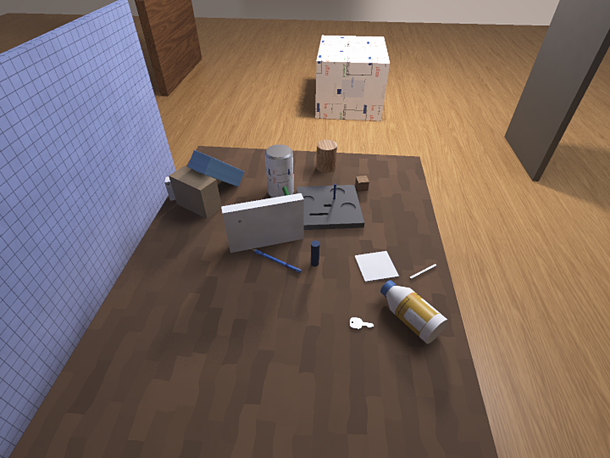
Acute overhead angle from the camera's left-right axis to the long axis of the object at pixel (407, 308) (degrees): 54
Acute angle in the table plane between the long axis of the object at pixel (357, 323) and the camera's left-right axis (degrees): 11
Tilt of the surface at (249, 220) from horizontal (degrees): 90
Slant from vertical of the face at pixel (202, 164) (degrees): 43
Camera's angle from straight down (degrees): 47
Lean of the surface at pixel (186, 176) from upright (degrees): 90
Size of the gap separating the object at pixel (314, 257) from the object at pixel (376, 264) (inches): 3
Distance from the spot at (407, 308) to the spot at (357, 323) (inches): 4
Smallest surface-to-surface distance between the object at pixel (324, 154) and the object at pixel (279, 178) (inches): 4
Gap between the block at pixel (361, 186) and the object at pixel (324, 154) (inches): 3
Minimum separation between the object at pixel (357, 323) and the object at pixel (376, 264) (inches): 3
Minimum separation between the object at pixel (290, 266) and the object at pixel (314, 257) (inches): 1
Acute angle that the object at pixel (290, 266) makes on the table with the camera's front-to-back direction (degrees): 59
